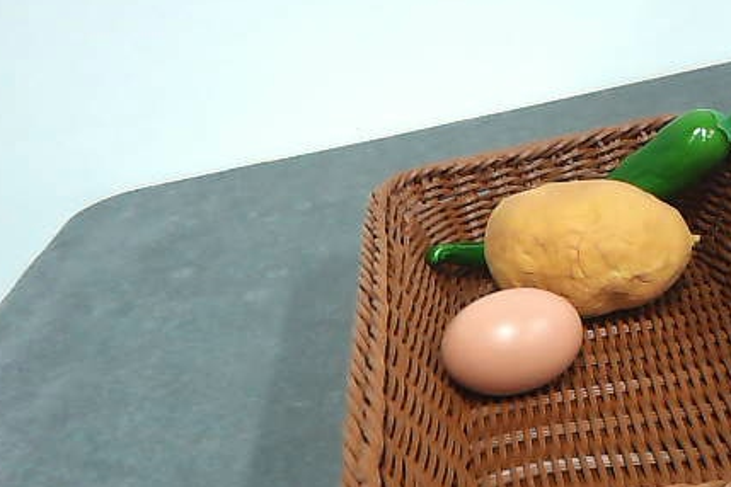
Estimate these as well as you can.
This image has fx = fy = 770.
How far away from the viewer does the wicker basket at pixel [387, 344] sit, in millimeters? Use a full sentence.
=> From the lens, the wicker basket at pixel [387, 344] is about 288 millimeters away.
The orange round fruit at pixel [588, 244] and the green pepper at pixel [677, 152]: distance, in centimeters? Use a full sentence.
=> The orange round fruit at pixel [588, 244] and the green pepper at pixel [677, 152] sit about 8.6 centimeters from each other.
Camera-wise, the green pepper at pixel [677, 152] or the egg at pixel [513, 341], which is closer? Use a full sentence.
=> The nearer to the camera, of the green pepper at pixel [677, 152] and the egg at pixel [513, 341], is the egg.
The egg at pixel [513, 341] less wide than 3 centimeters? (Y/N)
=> N
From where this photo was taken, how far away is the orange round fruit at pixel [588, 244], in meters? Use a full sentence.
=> The estimated depth of the orange round fruit at pixel [588, 244] from the camera is 0.331 meters.
